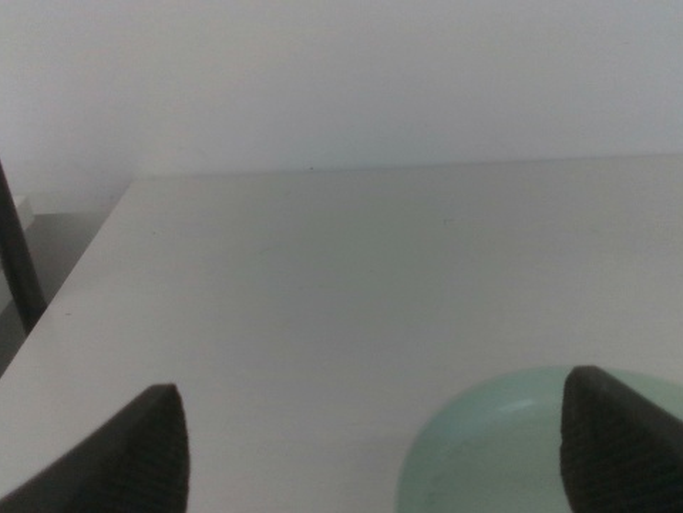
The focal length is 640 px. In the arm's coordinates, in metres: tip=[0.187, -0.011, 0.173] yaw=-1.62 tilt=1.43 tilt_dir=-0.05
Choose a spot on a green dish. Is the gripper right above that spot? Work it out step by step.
Green dish: pixel (480, 465)
Going straight down, the gripper lands: below the picture
Error right in the picture ≈ 0.056 m
Error up in the picture ≈ 0.132 m
Picture right, in the arm's axes = (cos(yaw), sin(yaw)) = (cos(-1.62), sin(-1.62)) = (-0.049, -0.999)
Picture up, in the arm's axes = (-sin(yaw), cos(yaw)) = (0.999, -0.049)
Move = error right · picture right + error up · picture up = 0.056 · (-0.049, -0.999) + 0.132 · (0.999, -0.049) = (0.129, -0.062) m
New position = tip + move = (0.187, -0.011) + (0.129, -0.062) = (0.316, -0.073) m
Length of the move = √(0.129² + (-0.062)²) = 0.143 m
Lined up (within 0.02 m)? 0.143 ≥ 0.02, so no
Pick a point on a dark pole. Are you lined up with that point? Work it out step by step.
Dark pole: pixel (3, 234)
Going straight down, the gripper lands: below the picture
Error right in the picture ≈ -0.219 m
Error up in the picture ≈ 0.264 m
Picture right, in the arm's axes = (cos(yaw), sin(yaw)) = (cos(-1.62), sin(-1.62)) = (-0.049, -0.999)
Picture up, in the arm's axes = (-sin(yaw), cos(yaw)) = (0.999, -0.049)
Move = error right · picture right + error up · picture up = -0.219 · (-0.049, -0.999) + 0.264 · (0.999, -0.049) = (0.274, 0.206) m
New position = tip + move = (0.187, -0.011) + (0.274, 0.206) = (0.461, 0.195) m
Length of the move = √(0.274² + 0.206²) = 0.343 m
Lined up (within 0.02 m)? 0.343 ≥ 0.02, so no
